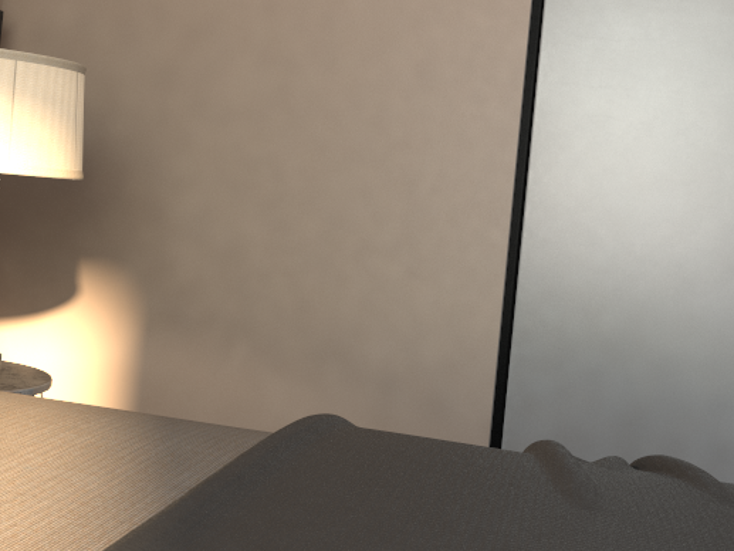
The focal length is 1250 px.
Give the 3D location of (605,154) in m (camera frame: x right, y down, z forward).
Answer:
(0.62, -0.31, 3.20)

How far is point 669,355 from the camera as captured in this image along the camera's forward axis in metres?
3.20

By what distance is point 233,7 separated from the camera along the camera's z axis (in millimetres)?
3337

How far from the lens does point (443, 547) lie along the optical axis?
100 centimetres

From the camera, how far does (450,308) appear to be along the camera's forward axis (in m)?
3.25

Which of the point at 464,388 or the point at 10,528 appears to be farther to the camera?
the point at 464,388

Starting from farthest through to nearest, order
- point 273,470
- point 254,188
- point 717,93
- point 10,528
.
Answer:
point 254,188 > point 717,93 > point 273,470 > point 10,528

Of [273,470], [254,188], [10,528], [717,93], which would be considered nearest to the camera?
[10,528]

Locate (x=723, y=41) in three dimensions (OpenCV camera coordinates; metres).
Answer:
(0.91, -0.59, 3.13)

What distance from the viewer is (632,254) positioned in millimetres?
3203

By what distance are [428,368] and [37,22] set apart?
57.0 inches

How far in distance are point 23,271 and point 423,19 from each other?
1312mm

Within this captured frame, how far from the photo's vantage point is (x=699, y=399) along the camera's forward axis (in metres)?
3.19

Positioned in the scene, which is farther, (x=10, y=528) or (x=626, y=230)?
(x=626, y=230)

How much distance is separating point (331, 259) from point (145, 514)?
7.37ft

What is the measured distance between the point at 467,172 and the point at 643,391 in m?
0.72

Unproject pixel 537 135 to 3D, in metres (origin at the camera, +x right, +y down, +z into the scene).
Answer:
(0.45, -0.37, 3.24)

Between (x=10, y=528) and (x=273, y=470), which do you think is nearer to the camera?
(x=10, y=528)

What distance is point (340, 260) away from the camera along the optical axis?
331 cm

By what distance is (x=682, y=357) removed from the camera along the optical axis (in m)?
3.19

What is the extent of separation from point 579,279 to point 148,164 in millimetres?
1202

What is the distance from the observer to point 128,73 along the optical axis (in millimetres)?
3405

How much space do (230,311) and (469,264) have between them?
2.15 feet
